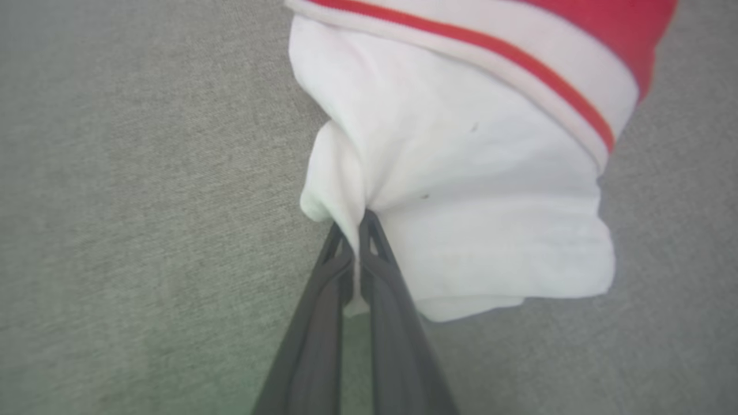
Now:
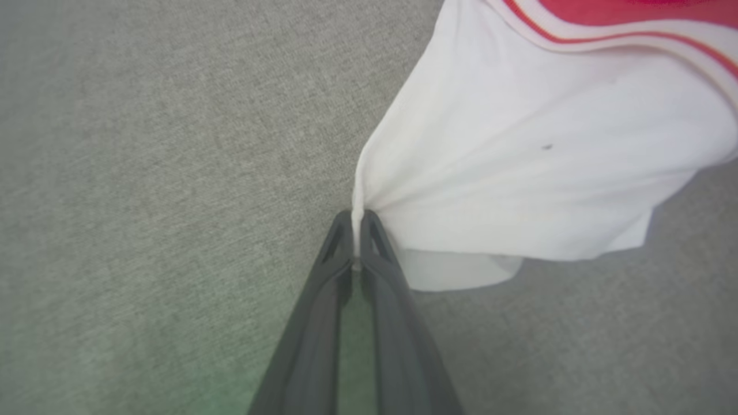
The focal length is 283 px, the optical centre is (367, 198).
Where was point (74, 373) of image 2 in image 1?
[94, 307]
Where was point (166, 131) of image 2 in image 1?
[210, 106]
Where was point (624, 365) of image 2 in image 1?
[601, 344]
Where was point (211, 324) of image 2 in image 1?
[233, 272]
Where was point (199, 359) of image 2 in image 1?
[218, 302]
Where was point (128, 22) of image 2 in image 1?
[184, 15]
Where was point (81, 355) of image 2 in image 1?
[104, 291]
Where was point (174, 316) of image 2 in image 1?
[199, 262]
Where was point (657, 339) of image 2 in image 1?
[631, 324]
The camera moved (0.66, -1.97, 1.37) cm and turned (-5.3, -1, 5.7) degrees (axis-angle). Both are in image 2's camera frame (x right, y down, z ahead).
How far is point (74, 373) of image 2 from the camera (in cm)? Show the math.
Match in image 1: (94, 307)
Lens distortion: too large to triangulate
Depth ≈ 8.9 cm
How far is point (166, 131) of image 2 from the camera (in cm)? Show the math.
Match in image 1: (210, 106)
Lens distortion: small
Corrected for the turn = (210, 106) rotated by (5.3, 1, -5.7) degrees = (202, 94)
Shift in y = 94 − 131 = -37 px
Pixels from centre = 94 − 198 = -104 px
Depth = (focal length × move down − pixels from centre × move ahead) / shift = (283 × (-1.97) − (-104) × 1.37) / (-37) = (-557.51 − (-142.48)) / (-37) = -415.03 / (-37) = 11.2 cm
